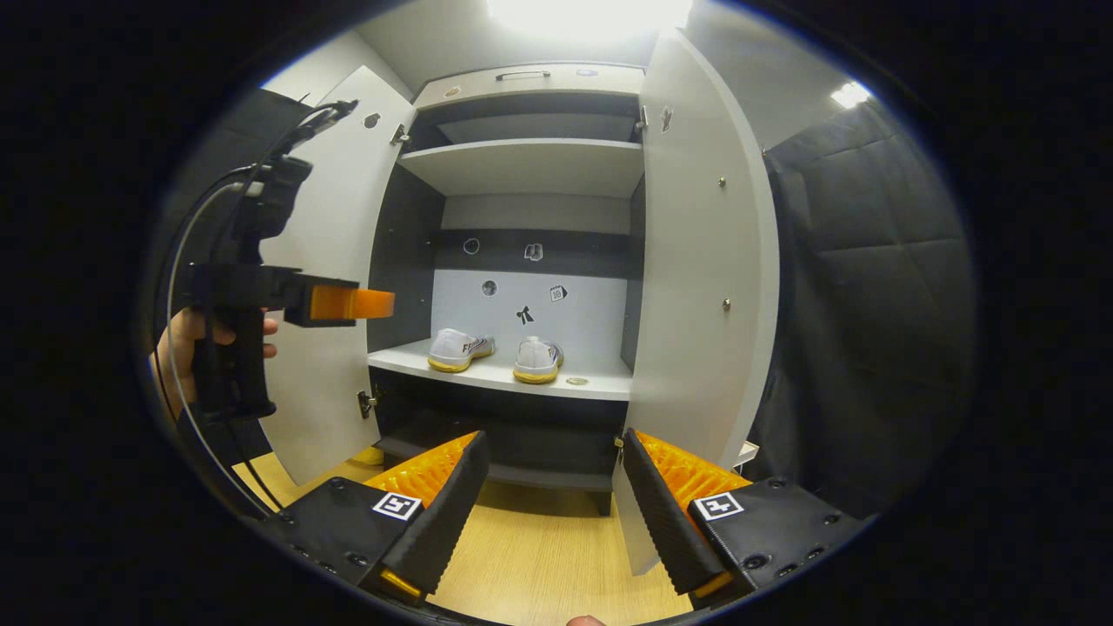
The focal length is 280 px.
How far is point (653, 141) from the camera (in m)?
0.306
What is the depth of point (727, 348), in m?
0.145
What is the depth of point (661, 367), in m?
0.268
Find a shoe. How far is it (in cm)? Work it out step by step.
Position in the image: (539, 362)
Edge pixels: (517, 356), (558, 366)
Size in pixels = √((558 − 517)² + (366 − 356)²) = 42 px
Physical size ≈ 6.5 cm
Depth = focal length × physical size ÷ size in pixels = 280 × 6.5 ÷ 42 = 43.3 cm
